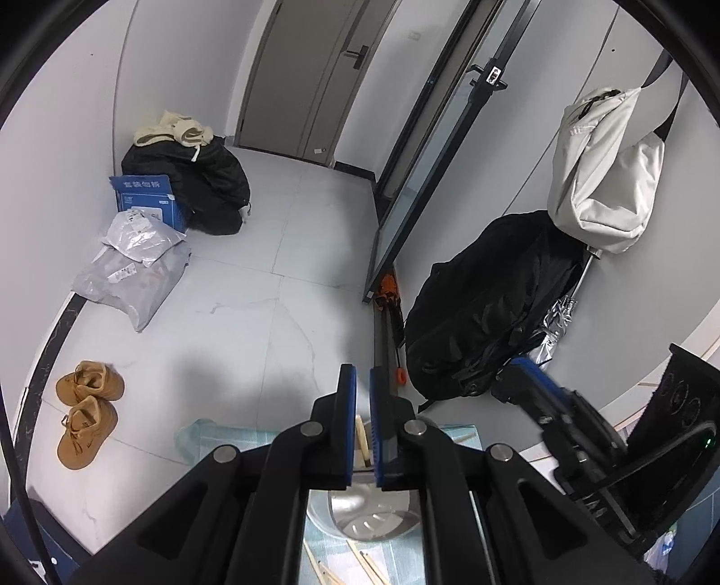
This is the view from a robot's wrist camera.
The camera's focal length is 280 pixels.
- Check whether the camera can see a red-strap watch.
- no
- Can you see a blue box?
- yes
- Which one is deeper in the image, the surface at x=517, y=292 or the surface at x=441, y=386?
- the surface at x=441, y=386
- Locate a black bag and estimate the distance from the camera (millimetres).
- x=198, y=180, 842 mm
- Tell me the distance from the camera to the surface at x=186, y=197.
- 833 mm
